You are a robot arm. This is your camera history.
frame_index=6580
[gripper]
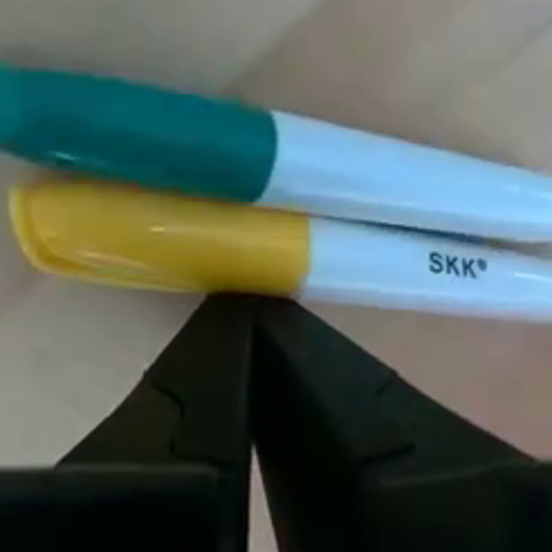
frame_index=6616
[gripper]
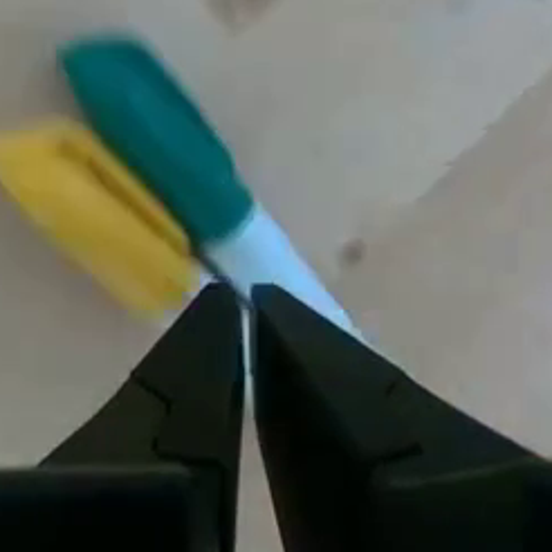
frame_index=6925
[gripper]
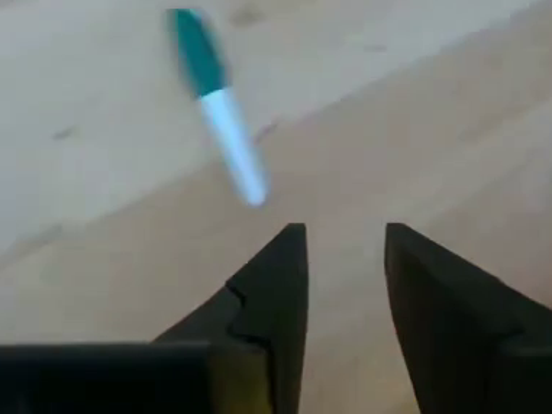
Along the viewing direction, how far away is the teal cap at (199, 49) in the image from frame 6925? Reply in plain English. Along the camera's viewing axis, the teal cap at (199, 49) in the image from frame 6925 is 0.214 metres out.
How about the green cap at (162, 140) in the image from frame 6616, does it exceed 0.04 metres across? nope
